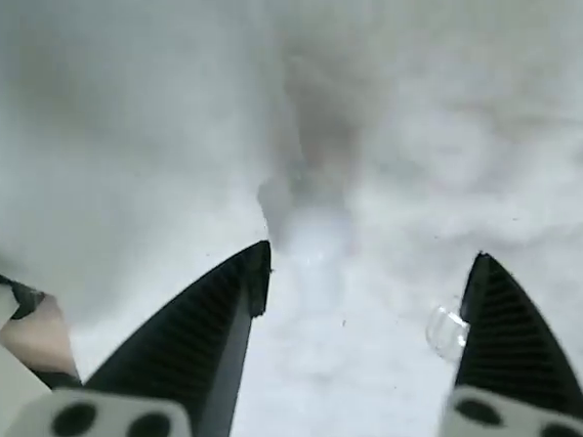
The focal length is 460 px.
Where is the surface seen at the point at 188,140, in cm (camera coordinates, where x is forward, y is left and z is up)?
(13.4, 3.0, 2.2)

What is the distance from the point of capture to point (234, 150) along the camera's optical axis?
0.134 meters

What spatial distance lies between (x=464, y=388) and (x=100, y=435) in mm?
59

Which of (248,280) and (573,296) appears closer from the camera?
(248,280)

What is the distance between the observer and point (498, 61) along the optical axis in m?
0.118

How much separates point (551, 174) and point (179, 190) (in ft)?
0.360

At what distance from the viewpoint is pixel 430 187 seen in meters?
0.136

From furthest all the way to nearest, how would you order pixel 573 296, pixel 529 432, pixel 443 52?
pixel 573 296 > pixel 443 52 > pixel 529 432

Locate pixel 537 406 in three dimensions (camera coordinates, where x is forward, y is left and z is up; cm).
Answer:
(7.7, -4.1, -3.2)

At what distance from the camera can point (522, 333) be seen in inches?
3.79

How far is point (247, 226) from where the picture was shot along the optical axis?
14.6cm

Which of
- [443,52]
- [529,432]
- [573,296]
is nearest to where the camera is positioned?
[529,432]

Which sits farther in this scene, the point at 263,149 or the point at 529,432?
the point at 263,149

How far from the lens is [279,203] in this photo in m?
0.141

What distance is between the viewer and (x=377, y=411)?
18.1 centimetres

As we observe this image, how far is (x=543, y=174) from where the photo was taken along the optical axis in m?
0.131

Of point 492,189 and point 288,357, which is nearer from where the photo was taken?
point 492,189

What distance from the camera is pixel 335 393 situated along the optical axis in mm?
178

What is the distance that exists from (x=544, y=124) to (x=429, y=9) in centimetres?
4.5

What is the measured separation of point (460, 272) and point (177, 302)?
0.091 meters

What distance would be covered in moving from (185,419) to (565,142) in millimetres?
119

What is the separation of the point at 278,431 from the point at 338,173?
4.54 inches

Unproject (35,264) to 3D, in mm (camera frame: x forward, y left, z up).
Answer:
(158, 85, -15)
